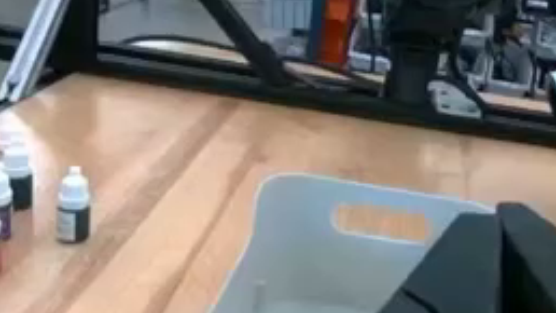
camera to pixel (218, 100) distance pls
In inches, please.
29.8
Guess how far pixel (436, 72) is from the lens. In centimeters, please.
74.3
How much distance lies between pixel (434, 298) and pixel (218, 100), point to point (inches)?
27.3
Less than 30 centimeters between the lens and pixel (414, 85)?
no
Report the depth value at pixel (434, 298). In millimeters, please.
72
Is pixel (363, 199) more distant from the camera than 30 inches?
no
